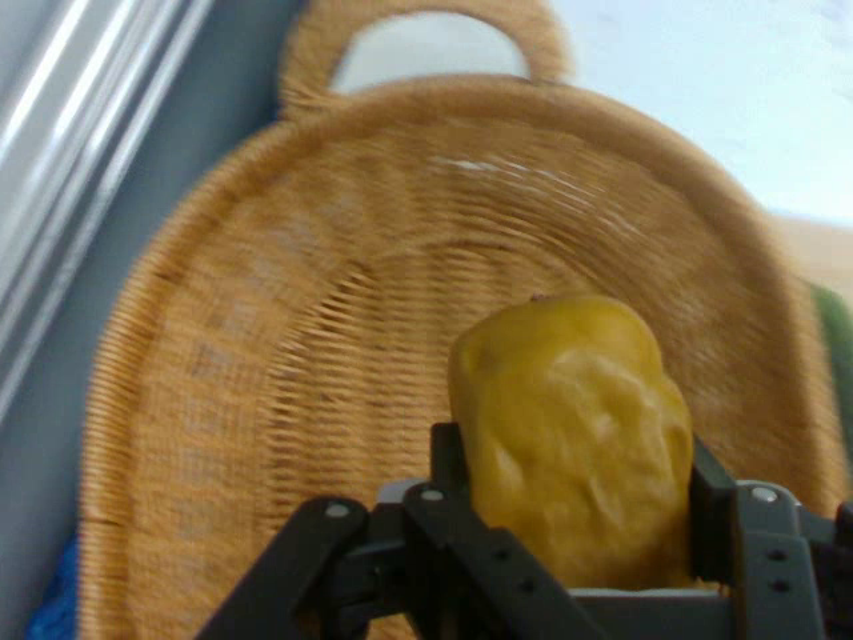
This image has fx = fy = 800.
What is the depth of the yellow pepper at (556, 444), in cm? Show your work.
True size ≈ 4.4 cm
Edge pixels: (464, 451), (692, 436)
Size in the image = √((692 - 464)² + (451 - 436)²) = 228 px
Distance from the camera = focal length · true size / size in the image = 800 · 4.4 / 228 = 15.4 cm
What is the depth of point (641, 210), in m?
0.333
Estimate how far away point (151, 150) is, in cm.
57.8
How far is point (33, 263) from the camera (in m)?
0.502
